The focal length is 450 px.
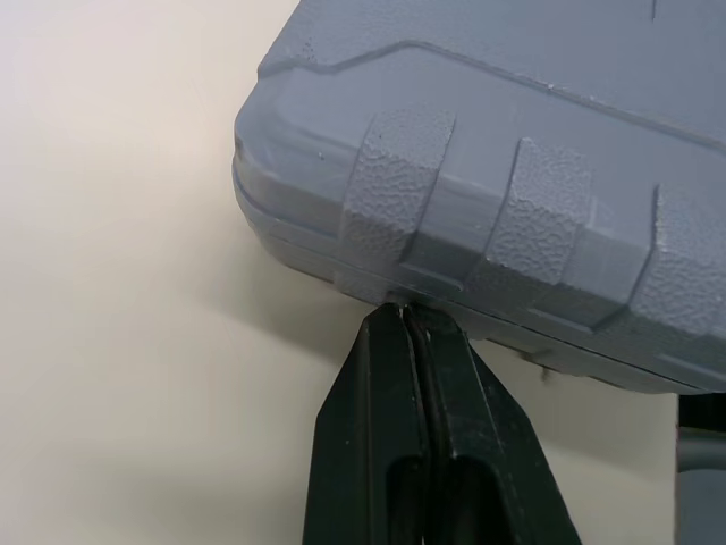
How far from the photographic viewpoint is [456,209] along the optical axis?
0.205 feet

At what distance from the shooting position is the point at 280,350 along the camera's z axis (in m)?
0.10

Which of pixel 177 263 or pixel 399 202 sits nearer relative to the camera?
pixel 399 202

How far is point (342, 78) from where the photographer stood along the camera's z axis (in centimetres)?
6.8

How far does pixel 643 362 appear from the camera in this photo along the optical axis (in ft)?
0.25

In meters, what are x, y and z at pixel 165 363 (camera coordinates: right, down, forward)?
(-0.044, 0.020, 0.098)

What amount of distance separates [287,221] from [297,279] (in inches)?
1.32

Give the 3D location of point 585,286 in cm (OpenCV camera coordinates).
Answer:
(3.1, 0.2, 6.4)

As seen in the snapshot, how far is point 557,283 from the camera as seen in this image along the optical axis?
0.06m

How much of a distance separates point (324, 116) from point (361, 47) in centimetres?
1.6

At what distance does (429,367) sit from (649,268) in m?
0.03

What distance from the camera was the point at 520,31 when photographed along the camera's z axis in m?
0.08

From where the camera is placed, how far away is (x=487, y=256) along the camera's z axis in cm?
6.4

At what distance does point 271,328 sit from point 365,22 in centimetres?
6.5

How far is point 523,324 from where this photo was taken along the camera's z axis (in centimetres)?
7.7

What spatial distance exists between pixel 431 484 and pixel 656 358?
4.4cm

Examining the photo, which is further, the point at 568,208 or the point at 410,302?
the point at 410,302

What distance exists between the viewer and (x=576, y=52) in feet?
0.25

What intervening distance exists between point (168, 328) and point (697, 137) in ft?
0.35

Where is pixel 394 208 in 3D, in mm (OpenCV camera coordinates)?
(4, -9, 64)
